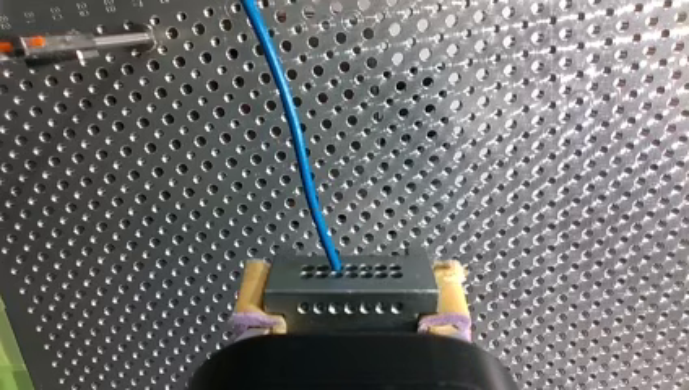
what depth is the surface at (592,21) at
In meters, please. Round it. 0.35 m
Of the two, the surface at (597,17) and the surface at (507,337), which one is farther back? the surface at (507,337)
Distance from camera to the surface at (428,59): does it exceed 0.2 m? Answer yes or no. yes
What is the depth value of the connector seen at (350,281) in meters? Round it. 0.11 m
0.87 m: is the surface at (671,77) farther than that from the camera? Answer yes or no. no
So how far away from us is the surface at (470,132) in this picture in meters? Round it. 0.38 m
